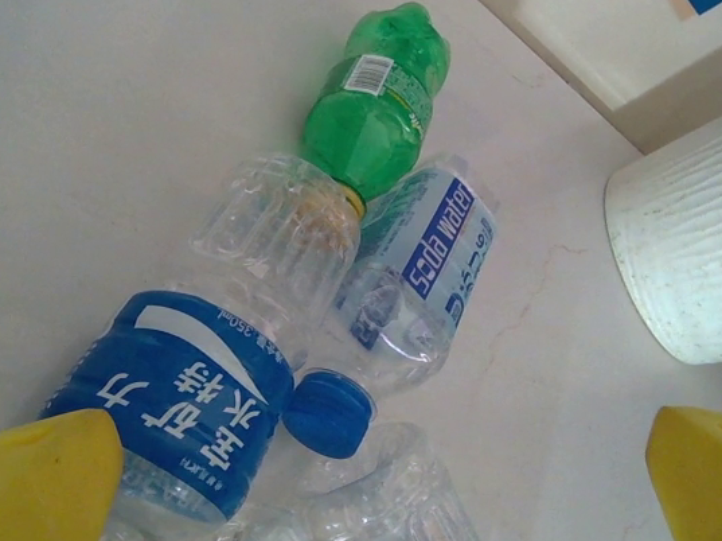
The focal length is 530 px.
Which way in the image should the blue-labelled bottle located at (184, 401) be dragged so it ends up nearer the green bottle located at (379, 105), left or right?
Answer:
right
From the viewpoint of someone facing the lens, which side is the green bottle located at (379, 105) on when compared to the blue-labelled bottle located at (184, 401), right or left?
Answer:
left
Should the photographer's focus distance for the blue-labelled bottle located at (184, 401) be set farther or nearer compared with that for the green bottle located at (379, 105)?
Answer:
nearer
